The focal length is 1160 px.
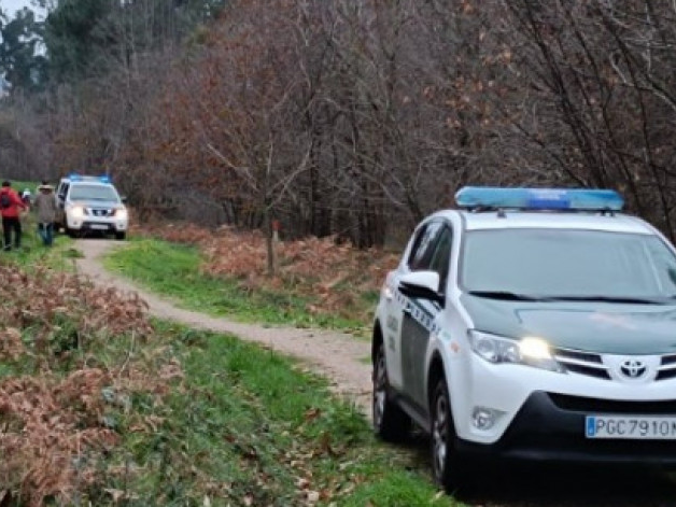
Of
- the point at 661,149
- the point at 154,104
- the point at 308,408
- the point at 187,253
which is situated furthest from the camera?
the point at 154,104

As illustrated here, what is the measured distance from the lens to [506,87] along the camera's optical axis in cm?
1648

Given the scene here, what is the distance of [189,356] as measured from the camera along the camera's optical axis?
40.6 ft

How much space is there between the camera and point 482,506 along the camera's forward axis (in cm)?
679

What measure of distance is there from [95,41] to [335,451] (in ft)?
196

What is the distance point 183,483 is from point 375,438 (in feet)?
8.67

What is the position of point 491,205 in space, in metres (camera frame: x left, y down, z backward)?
(-1.10, -0.35, -8.35)

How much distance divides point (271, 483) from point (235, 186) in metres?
26.7

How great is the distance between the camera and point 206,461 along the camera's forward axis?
7405mm

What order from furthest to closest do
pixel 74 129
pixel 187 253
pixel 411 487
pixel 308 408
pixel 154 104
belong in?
pixel 74 129 > pixel 154 104 > pixel 187 253 > pixel 308 408 > pixel 411 487

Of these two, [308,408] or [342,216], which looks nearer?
[308,408]

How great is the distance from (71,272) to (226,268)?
5.47 m

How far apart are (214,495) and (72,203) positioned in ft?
87.9

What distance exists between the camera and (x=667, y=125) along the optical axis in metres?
13.7

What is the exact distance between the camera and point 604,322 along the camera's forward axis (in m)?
6.70

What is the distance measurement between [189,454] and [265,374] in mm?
4609

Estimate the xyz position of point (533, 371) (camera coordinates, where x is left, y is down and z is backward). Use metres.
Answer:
(-1.06, 0.65, -6.37)

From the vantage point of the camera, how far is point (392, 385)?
8646 millimetres

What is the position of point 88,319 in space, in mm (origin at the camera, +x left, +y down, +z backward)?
(2487, 656, -11449)

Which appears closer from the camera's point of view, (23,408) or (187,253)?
(23,408)

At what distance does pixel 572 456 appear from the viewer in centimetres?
633

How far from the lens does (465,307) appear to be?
23.1 feet

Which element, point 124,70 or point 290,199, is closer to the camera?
point 290,199
